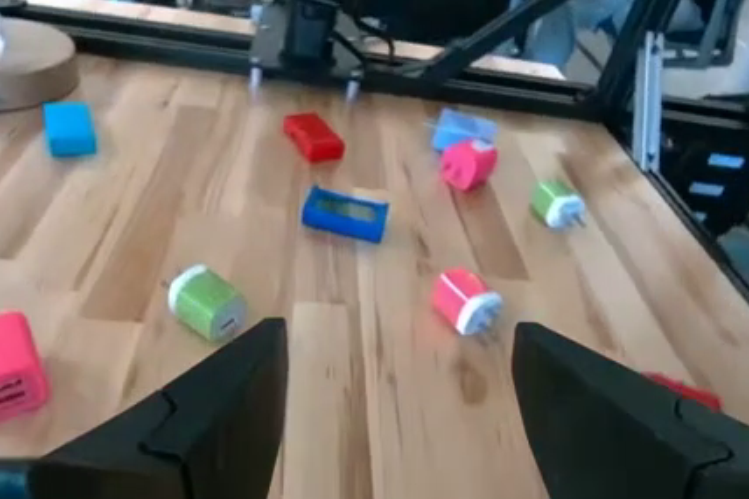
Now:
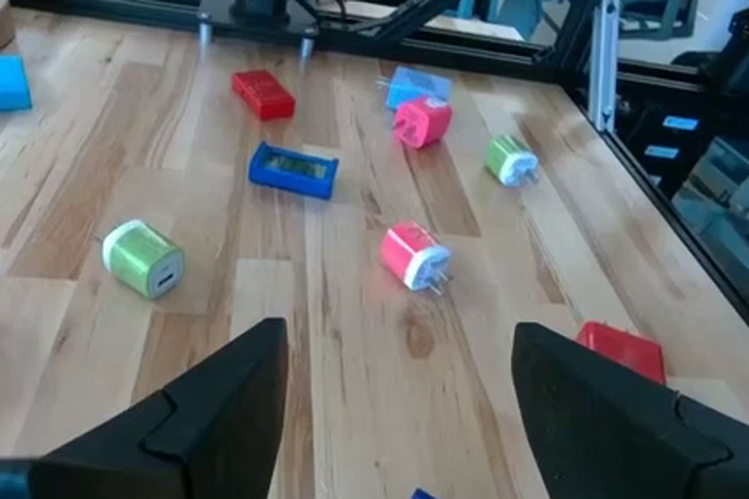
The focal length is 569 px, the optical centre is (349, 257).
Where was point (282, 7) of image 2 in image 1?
[329, 51]
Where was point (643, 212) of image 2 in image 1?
[691, 255]
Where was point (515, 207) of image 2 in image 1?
[563, 250]
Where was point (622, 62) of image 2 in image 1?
[666, 100]
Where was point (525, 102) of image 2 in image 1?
[568, 141]
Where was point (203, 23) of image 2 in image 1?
[254, 67]
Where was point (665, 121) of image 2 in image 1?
[710, 159]
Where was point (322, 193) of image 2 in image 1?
[374, 237]
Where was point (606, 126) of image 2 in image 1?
[651, 166]
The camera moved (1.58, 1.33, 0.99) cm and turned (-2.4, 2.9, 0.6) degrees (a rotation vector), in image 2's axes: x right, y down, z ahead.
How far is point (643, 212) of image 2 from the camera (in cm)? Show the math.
Match in image 1: (691, 255)
Lens distortion: small
With the camera's turn undone = (691, 255) rotated by (2.4, -2.9, -0.6) degrees = (653, 228)
Shift in y = 228 − 212 = 16 px
Pixels from centre = 228 − 257 = -29 px
Depth = (focal length × move down − pixels from centre × move ahead) / shift = (569 × 1.33 − (-29) × 0.99) / 16 = (756.77 − (-28.71)) / 16 = 785.48 / 16 = 49.1 cm
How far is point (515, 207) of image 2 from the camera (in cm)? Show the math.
Match in image 1: (563, 250)
Lens distortion: small
With the camera's turn undone = (563, 250) rotated by (2.4, -2.9, -0.6) degrees = (531, 224)
Shift in y = 224 − 207 = 17 px
Pixels from centre = 224 − 257 = -33 px
Depth = (focal length × move down − pixels from centre × move ahead) / shift = (569 × 1.33 − (-33) × 0.99) / 17 = (756.77 − (-32.67)) / 17 = 789.44 / 17 = 46.4 cm
